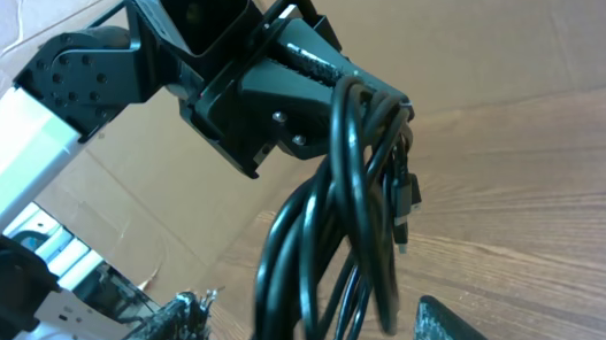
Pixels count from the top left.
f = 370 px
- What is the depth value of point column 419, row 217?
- 67.5 cm
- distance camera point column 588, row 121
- 60.2 cm
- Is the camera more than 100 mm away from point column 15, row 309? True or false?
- true
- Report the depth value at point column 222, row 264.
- 99.9 cm
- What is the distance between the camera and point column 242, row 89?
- 18.6 cm
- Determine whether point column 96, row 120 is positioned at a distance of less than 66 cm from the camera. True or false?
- true
